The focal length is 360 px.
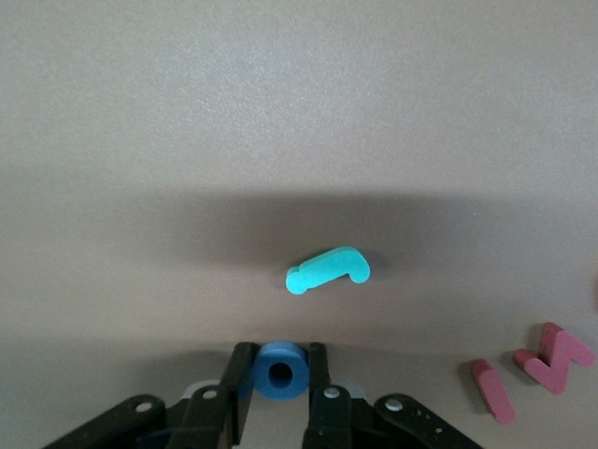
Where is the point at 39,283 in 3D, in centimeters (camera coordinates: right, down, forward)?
(-11.1, 2.3, 15.1)

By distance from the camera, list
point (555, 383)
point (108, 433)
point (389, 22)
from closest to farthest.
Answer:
1. point (108, 433)
2. point (389, 22)
3. point (555, 383)

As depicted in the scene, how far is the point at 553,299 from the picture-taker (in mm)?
154

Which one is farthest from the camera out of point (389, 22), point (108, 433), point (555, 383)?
point (555, 383)

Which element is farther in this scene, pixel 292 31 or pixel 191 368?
pixel 191 368

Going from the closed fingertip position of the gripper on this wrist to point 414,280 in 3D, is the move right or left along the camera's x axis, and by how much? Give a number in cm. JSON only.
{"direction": "right", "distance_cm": 5.8}

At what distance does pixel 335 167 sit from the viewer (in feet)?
0.468

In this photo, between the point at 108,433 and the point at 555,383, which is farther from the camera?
the point at 555,383

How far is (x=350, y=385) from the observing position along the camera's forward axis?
6.37 inches

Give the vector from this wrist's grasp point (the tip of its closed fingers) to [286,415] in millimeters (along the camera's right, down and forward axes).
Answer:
(3, 23, 0)

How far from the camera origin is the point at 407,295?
153 millimetres

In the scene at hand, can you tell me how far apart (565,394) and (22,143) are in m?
0.255

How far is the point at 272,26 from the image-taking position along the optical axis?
0.434 ft

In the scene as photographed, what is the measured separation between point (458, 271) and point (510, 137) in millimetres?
57

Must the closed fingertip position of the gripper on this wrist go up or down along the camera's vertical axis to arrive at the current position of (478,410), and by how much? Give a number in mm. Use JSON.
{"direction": "down", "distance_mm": 21}

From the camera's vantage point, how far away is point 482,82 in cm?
13.6

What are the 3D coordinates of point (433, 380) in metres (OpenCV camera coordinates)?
(0.059, 0.068, 0.162)

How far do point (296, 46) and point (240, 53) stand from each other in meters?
0.021

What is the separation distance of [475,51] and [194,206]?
0.402 ft

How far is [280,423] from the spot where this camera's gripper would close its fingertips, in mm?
27

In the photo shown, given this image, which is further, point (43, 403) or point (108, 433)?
point (43, 403)

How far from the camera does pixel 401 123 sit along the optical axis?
139 millimetres

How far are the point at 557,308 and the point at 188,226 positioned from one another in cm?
16.1

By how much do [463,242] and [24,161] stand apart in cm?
17.9

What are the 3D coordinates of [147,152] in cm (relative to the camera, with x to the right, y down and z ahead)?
(-6.1, -3.0, 14.1)

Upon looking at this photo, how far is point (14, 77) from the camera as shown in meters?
0.135

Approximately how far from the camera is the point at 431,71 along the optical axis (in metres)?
0.136
